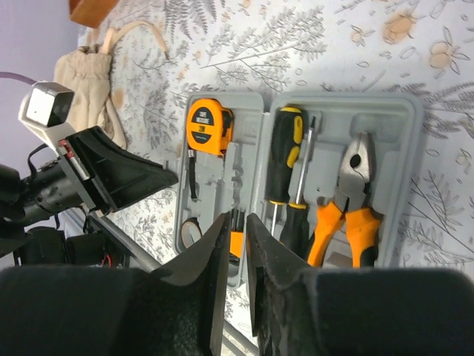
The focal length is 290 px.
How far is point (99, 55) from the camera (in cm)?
51.6
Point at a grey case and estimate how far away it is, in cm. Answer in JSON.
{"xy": [231, 181], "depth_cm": 30.3}
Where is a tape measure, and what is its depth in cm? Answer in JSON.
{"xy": [209, 122], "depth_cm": 31.1}
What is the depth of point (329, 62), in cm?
24.4
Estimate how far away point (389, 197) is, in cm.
20.5
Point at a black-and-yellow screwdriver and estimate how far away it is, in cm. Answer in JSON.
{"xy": [286, 136], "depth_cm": 24.3}
